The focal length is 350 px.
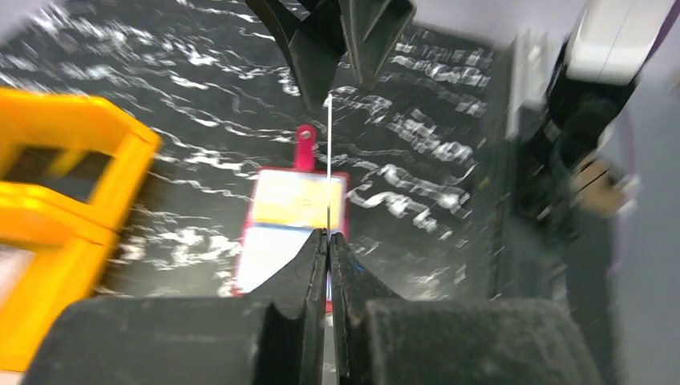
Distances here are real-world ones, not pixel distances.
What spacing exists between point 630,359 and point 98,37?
77.5cm

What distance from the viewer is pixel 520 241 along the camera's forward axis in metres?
0.39

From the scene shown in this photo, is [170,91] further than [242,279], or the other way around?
[170,91]

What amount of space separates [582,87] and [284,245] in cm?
32.2

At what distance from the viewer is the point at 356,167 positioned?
42.2 centimetres

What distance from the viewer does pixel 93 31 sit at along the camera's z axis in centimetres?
52.6

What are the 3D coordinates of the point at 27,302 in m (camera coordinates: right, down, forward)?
(-0.269, 0.094, 0.301)

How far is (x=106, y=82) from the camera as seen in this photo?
18.40 inches

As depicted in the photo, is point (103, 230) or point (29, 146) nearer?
point (103, 230)

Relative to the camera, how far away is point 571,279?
14.31 inches

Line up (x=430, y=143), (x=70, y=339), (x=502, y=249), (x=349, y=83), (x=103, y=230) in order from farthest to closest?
1. (x=349, y=83)
2. (x=430, y=143)
3. (x=502, y=249)
4. (x=103, y=230)
5. (x=70, y=339)

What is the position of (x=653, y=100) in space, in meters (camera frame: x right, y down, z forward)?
(0.508, -0.151, 0.543)

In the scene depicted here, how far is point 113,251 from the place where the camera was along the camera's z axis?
0.34 metres

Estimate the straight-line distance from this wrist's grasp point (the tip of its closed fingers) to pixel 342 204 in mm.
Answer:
226

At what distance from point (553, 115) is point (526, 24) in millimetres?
305

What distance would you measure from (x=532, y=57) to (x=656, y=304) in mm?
414

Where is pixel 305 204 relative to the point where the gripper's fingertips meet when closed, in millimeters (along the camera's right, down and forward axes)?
(-28, -8, 216)

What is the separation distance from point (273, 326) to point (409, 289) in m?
0.32

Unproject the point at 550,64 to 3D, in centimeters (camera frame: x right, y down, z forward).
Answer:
(36.5, -22.1, 57.8)

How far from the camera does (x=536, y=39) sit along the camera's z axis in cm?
58.7

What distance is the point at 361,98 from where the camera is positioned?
1.611 ft

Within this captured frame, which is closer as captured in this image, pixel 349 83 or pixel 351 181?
pixel 351 181

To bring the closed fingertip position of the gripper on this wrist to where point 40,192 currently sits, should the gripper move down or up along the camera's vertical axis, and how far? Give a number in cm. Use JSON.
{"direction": "up", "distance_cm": 2.1}

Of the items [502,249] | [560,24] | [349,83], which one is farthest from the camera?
[560,24]

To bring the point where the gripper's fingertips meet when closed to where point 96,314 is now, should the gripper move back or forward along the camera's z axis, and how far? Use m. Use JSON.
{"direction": "back", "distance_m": 0.117}

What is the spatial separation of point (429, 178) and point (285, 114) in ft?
0.67

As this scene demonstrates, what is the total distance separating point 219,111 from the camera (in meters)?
0.45
